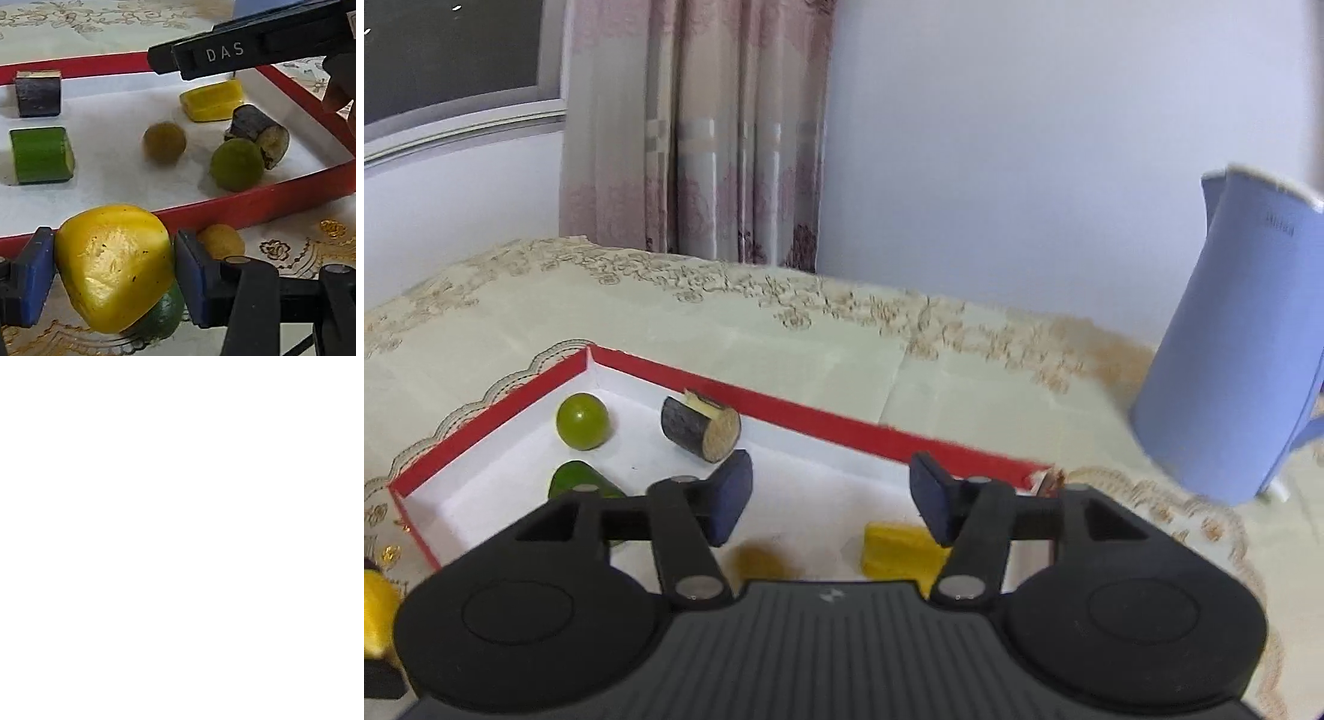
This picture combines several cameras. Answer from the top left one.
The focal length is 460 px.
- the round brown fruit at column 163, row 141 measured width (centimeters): 3
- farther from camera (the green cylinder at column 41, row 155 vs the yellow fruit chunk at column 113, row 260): green cylinder
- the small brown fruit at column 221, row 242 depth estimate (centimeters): 22
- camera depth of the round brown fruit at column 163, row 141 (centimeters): 31
